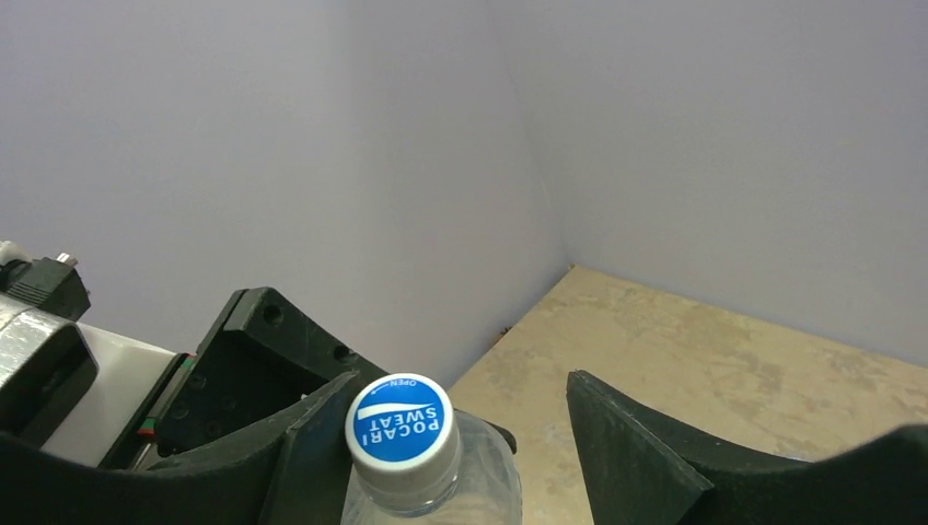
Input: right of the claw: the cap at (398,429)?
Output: no
